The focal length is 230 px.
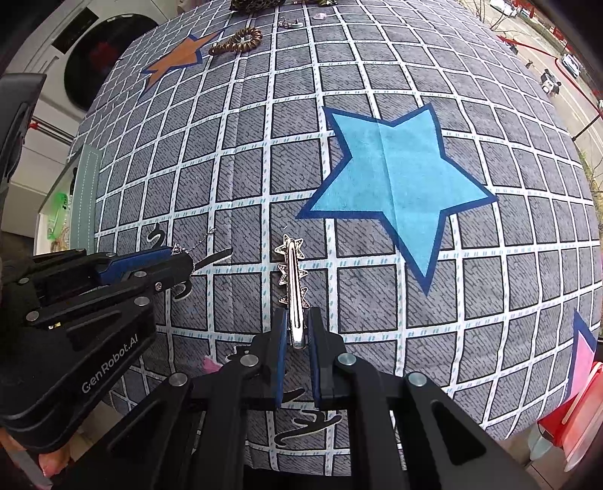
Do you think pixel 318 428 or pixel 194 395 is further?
pixel 318 428

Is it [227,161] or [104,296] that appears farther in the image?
[227,161]

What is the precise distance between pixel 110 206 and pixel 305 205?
0.207 meters

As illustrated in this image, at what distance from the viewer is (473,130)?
0.387 ft

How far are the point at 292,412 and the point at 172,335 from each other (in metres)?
0.101

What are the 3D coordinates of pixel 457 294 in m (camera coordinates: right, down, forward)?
(0.097, 0.022, 0.113)

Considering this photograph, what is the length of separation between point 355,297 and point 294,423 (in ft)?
0.296

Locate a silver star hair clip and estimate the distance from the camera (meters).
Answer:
(292, 275), 0.127 meters

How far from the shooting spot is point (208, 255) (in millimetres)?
147

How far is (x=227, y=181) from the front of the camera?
15.1 cm

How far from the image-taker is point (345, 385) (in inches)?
2.76

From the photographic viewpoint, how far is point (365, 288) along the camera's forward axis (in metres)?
0.125

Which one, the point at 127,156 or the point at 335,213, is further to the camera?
the point at 127,156

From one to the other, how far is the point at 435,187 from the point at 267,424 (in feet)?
0.619

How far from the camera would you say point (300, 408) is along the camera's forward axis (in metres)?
0.121

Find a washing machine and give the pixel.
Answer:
(102, 57)

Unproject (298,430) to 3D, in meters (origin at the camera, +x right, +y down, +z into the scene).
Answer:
(0.002, 0.112, 0.119)

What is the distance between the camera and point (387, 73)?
0.138 metres

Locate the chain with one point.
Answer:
[202,239]

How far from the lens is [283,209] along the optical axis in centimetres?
14.1
